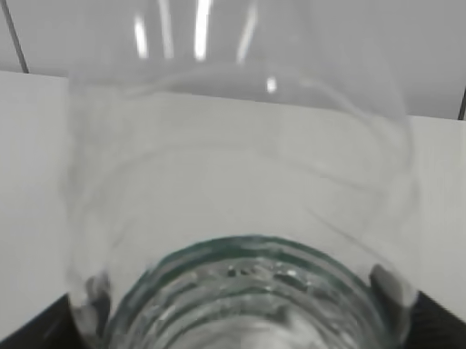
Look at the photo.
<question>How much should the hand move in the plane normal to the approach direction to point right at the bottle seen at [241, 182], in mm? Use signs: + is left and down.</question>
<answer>[-5, 33]</answer>
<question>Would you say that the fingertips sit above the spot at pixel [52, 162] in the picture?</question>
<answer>no</answer>
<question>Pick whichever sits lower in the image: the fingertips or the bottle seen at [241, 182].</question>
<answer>the fingertips</answer>
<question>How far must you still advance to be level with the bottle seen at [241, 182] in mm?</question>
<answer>166</answer>
